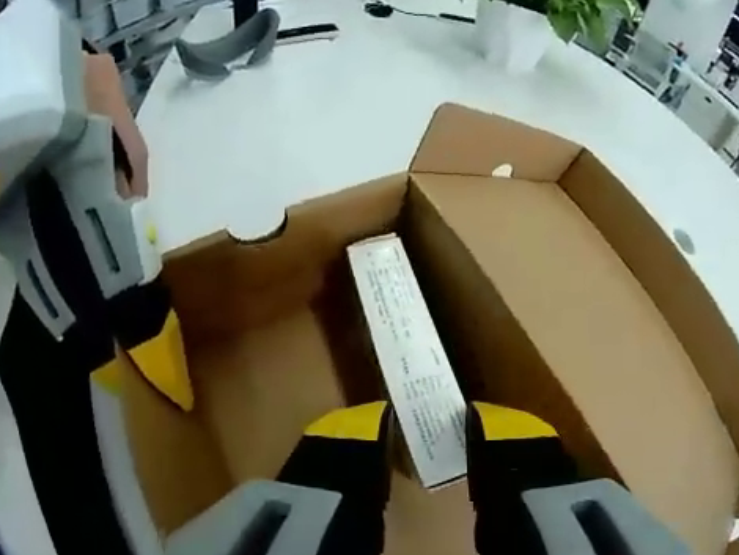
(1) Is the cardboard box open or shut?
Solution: Open
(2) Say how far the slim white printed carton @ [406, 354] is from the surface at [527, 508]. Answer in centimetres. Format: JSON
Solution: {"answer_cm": 8.6}
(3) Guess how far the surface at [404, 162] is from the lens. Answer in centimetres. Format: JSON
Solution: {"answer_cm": 26.3}
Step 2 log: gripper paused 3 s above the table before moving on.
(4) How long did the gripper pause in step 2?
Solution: 3 s
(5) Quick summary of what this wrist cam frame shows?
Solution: A gripper with yellow-tipped jaws is at a slim white printed carton inside an open cardboard box on a white table, with a second gripper at the left and a potted plant behind.
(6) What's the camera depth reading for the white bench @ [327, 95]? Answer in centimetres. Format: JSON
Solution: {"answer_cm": 28.3}
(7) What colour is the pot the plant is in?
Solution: The plant pot is white.
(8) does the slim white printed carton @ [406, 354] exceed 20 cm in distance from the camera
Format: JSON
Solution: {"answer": false}
